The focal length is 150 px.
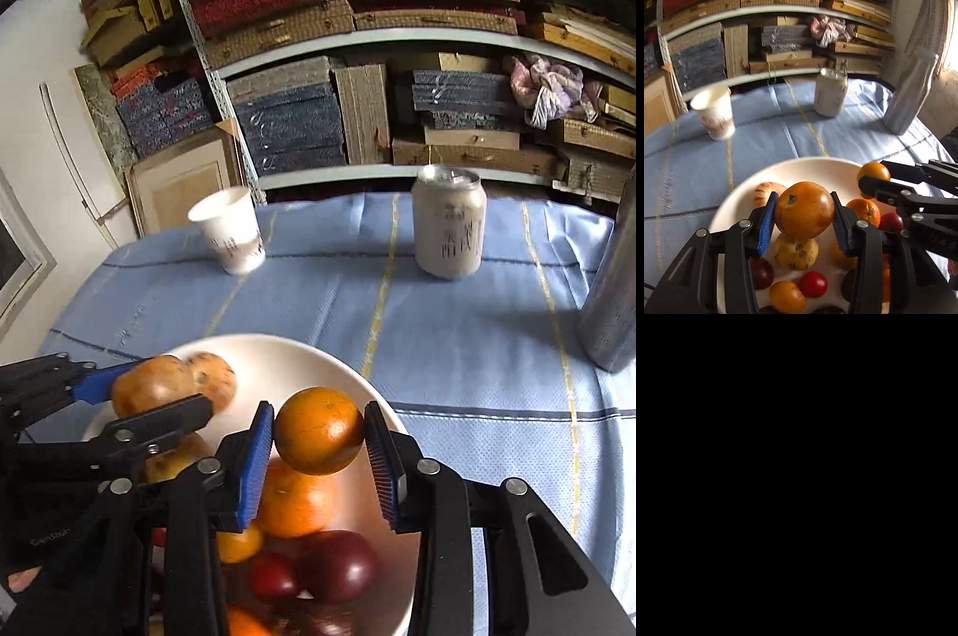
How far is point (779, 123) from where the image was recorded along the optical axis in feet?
0.927

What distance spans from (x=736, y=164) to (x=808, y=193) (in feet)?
0.535

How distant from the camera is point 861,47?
2.863ft

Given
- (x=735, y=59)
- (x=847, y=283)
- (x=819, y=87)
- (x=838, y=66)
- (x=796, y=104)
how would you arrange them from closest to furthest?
1. (x=847, y=283)
2. (x=819, y=87)
3. (x=796, y=104)
4. (x=735, y=59)
5. (x=838, y=66)

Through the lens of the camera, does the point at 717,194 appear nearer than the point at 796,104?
Yes

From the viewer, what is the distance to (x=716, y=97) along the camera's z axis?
0.727 ft

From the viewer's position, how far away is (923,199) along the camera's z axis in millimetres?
71

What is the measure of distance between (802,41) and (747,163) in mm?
1055

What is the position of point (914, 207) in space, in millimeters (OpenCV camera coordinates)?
(74, 33, 72)

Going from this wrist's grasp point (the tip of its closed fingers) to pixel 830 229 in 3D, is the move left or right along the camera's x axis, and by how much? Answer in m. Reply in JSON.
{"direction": "right", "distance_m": 0.033}

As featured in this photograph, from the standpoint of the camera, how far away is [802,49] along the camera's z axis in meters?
0.892

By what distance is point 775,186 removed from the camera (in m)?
0.159

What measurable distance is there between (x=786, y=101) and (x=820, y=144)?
0.146 metres

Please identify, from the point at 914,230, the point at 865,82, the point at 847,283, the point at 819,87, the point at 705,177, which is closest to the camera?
the point at 914,230

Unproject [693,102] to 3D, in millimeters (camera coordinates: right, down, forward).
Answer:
(-183, -92, 192)

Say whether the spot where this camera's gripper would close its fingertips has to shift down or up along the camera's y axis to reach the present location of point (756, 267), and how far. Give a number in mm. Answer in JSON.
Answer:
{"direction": "down", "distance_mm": 63}

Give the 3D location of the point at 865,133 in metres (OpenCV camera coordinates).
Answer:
(0.131, -0.048, 0.280)

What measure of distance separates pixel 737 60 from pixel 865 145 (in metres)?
1.032

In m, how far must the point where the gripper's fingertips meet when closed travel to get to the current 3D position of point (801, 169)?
0.060

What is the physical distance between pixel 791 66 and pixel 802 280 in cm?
117.6

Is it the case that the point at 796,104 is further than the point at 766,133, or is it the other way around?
the point at 796,104

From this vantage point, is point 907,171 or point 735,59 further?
point 735,59

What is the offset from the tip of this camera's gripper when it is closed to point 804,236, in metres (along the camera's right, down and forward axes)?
(0.001, 0.018, -0.037)

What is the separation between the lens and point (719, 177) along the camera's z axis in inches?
8.02

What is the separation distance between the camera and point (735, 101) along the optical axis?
0.312 meters

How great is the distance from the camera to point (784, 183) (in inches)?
7.04

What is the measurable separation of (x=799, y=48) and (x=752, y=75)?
1.283ft
